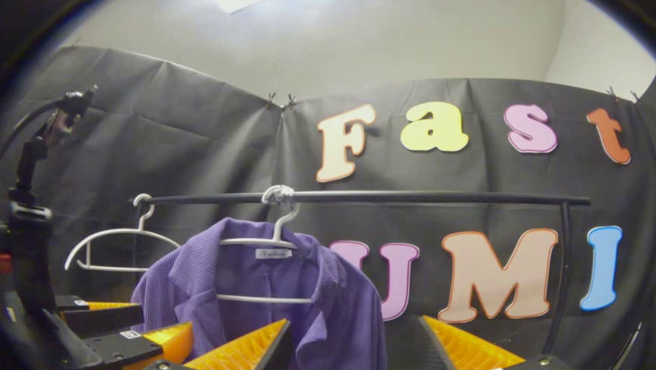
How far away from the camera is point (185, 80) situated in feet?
2.68

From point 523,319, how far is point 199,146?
1268mm

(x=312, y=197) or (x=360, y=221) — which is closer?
(x=312, y=197)

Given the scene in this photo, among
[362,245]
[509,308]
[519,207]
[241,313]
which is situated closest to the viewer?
[241,313]

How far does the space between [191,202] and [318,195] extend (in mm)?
243

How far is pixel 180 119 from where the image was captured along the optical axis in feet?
2.56

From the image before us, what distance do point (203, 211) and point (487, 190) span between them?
0.93m

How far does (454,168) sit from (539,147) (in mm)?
340

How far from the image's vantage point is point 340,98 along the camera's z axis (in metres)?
1.12

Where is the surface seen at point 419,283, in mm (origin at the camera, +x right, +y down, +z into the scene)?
(264, 319, 607)

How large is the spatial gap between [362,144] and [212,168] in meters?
0.58

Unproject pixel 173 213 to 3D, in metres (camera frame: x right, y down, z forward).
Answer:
(-0.527, 0.085, 0.695)

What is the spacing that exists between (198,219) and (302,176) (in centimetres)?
46.1

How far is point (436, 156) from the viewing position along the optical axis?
0.75 meters

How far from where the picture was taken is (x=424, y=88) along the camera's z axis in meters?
0.90

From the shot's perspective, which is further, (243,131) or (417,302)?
(243,131)

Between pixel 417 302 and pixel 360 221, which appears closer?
pixel 417 302

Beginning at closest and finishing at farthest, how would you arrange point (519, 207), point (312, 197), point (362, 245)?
point (312, 197) → point (519, 207) → point (362, 245)

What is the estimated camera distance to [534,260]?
453 millimetres

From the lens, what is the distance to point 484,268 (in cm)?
51.6

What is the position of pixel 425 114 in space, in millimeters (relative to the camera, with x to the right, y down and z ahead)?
(361, -319, 840)

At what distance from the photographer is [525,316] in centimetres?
40.6

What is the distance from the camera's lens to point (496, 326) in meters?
0.44
